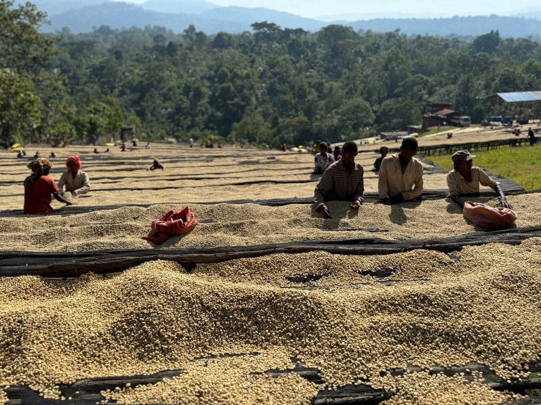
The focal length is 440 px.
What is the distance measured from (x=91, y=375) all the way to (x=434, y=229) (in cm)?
398

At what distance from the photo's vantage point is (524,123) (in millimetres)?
36169

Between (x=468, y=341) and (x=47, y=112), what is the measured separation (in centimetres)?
3456

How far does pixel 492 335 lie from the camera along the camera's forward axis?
135 inches

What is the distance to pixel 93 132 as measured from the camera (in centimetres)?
3199

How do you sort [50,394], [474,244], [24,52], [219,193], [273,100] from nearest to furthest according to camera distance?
[50,394] < [474,244] < [219,193] < [24,52] < [273,100]

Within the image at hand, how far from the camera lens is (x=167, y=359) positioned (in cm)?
336

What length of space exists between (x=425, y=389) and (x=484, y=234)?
2.56 meters

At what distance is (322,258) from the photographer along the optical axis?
14.5 feet

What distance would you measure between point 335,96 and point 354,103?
5.67 m

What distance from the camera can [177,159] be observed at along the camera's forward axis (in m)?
17.2

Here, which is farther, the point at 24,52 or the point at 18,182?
the point at 24,52

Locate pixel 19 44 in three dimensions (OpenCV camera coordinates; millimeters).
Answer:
(-14883, -9369, 26240)

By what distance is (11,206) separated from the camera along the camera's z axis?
24.6ft

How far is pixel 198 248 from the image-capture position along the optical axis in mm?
4824

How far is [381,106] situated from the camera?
58.6 metres

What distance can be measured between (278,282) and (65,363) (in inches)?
73.7

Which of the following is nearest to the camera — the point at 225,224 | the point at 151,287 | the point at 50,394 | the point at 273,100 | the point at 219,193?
the point at 50,394

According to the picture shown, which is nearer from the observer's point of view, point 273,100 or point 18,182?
point 18,182

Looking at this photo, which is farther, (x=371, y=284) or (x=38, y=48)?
(x=38, y=48)

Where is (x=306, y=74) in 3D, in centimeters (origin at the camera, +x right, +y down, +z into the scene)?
(634, -2224, 7700)

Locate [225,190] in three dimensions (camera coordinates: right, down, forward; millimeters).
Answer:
(-902, -231, 8781)

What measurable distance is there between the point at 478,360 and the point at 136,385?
98.2 inches
